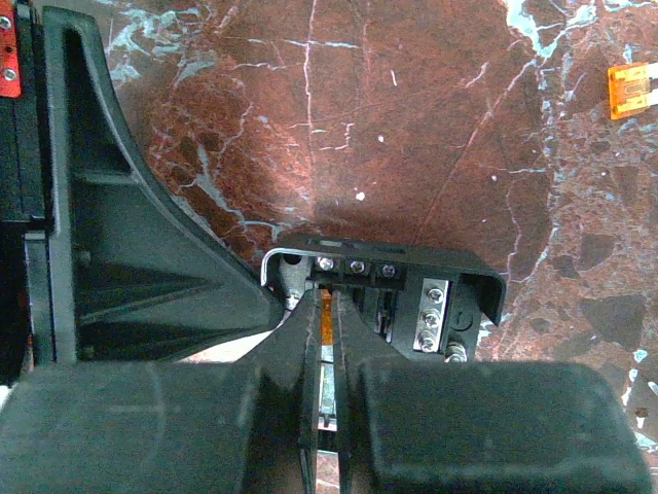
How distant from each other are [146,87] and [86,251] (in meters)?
0.091

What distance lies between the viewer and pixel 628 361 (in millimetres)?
174

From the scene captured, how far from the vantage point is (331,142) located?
0.547 feet

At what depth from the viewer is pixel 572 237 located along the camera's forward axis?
165 mm

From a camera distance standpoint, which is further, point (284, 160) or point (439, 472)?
point (284, 160)

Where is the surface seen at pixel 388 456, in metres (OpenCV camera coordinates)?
(0.004, 0.015, 0.030)

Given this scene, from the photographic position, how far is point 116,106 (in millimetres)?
98

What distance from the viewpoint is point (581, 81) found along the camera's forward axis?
5.98 inches

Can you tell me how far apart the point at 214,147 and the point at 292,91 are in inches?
1.61

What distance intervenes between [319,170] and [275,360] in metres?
0.104

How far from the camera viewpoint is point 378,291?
0.507ft

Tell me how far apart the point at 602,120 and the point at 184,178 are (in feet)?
0.563

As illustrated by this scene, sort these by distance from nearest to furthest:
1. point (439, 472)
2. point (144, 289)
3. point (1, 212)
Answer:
point (439, 472) → point (1, 212) → point (144, 289)

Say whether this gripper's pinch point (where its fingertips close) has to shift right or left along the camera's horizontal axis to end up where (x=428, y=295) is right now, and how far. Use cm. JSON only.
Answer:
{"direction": "right", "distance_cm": 4.1}

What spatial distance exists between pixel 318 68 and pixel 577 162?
0.109 m

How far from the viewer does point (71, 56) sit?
93 millimetres

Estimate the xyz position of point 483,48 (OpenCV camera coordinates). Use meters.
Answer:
(0.058, -0.077, 0.153)

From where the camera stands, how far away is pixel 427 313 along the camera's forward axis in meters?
0.153

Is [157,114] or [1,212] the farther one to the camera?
[157,114]

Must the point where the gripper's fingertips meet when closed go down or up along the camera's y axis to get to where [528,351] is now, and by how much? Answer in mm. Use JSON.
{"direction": "down", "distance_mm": 27}

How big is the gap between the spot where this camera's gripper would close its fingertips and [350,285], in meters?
0.016

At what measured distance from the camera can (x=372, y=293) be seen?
6.09 inches

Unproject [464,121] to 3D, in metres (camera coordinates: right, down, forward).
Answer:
(0.053, -0.051, 0.159)

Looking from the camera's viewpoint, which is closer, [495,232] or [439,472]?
[439,472]

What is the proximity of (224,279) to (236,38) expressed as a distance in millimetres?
97

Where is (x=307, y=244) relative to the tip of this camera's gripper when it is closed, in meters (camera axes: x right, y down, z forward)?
(-0.003, -0.020, 0.007)

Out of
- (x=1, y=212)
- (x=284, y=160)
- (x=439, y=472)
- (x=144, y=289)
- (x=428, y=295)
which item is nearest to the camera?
(x=439, y=472)
